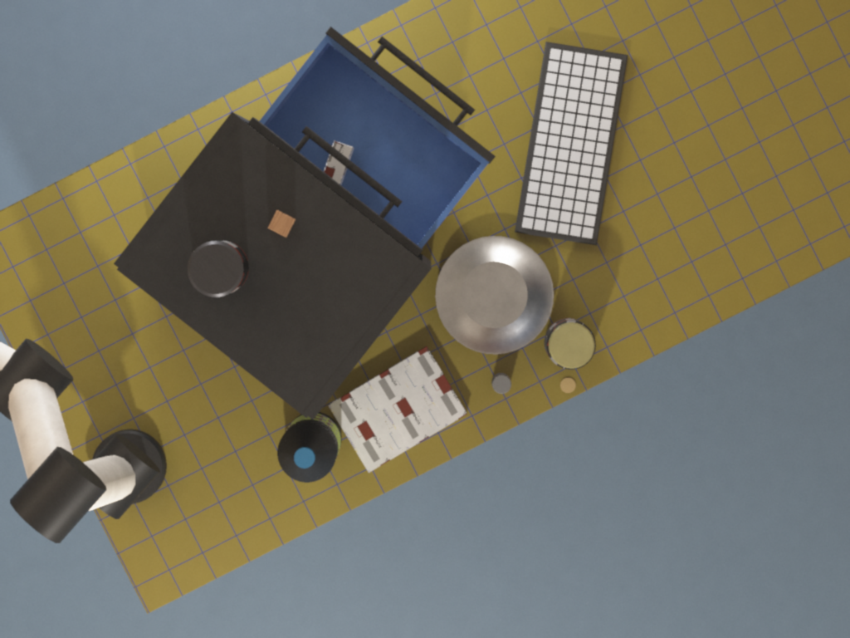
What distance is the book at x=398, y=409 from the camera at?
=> Somewhere near 13.1 feet.
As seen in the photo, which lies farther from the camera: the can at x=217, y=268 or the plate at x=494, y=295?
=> I think the plate.
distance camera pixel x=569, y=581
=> I'd estimate 15.4 feet.
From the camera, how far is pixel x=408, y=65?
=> The depth is 11.9 feet.
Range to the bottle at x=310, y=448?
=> It's 12.2 feet away.
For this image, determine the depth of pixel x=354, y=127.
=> Roughly 12.0 feet from the viewpoint.
